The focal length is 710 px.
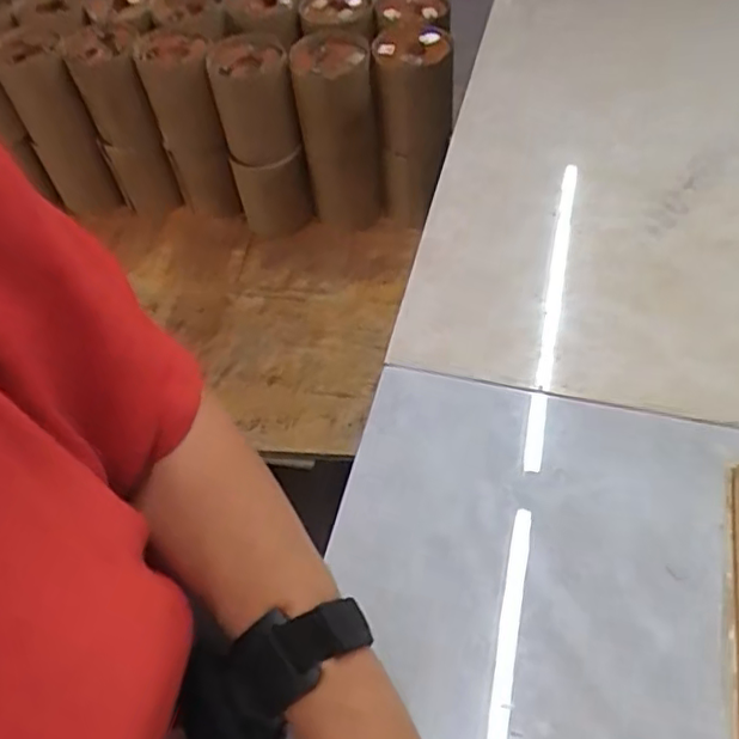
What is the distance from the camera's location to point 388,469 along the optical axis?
414 mm

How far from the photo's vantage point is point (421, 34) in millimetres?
762

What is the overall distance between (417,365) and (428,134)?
395mm

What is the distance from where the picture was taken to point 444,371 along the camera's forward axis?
0.454 meters

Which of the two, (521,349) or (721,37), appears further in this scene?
(721,37)

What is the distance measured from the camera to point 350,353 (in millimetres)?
793

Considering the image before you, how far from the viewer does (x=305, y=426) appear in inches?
29.45

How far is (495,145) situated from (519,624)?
0.390 m

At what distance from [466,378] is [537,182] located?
0.194 m

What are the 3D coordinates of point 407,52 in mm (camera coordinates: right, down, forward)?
(40, -338, 759)

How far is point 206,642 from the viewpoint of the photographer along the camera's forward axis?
333mm

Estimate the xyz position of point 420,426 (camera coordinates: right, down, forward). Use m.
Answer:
(0.031, 0.034, 0.430)

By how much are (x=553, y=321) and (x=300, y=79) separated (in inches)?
17.07

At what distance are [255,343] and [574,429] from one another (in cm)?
46.2

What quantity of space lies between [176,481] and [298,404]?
0.451 m

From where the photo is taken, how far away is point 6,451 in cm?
22.4

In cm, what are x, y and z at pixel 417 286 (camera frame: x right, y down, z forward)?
(3.4, -5.8, 49.4)

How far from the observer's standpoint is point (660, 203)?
0.514m

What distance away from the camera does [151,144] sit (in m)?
0.863

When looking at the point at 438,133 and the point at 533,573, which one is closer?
the point at 533,573

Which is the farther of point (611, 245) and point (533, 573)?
point (611, 245)

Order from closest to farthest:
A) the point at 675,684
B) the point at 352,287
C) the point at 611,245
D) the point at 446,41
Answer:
the point at 675,684, the point at 611,245, the point at 446,41, the point at 352,287

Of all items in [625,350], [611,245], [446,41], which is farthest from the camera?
[446,41]
